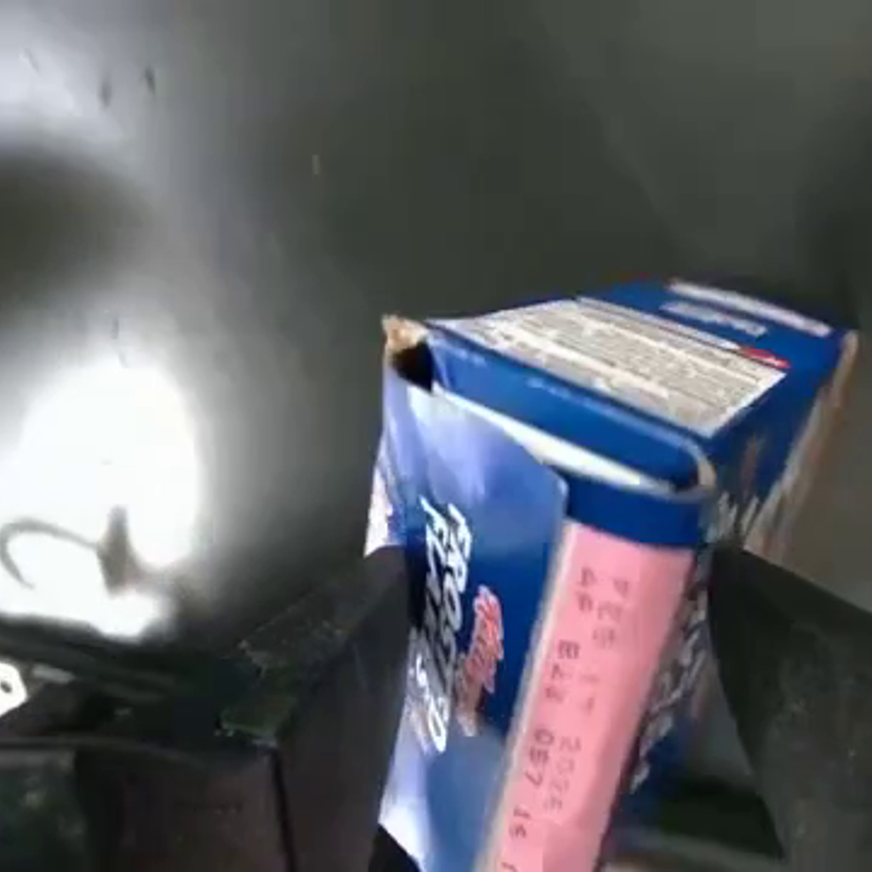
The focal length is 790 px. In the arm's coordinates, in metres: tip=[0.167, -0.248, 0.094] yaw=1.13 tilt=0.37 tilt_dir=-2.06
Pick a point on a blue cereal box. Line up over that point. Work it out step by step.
Blue cereal box: pixel (582, 519)
Where the gripper would land: (563, 580)
Gap right in the picture ≈ 0.007 m
Gap up in the picture ≈ 0.019 m
Picture right, in the arm's axes = (cos(yaw), sin(yaw)) = (cos(1.13), sin(1.13)) = (0.427, 0.904)
Picture up, in the arm's axes = (-sin(yaw), cos(yaw)) = (-0.904, 0.427)
Move = gap right × picture right + gap up × picture up = 0.007 × (0.427, 0.904) + 0.019 × (-0.904, 0.427) = (-0.014, 0.014) m
Goal = tip + move = (0.167, -0.248) + (-0.014, 0.014) = (0.153, -0.234) m
Distance to move = √((-0.014)² + 0.014²) = 0.01980 m
Lined up before moving (within 0.02 m)? 0.01980 < 0.02, so yes
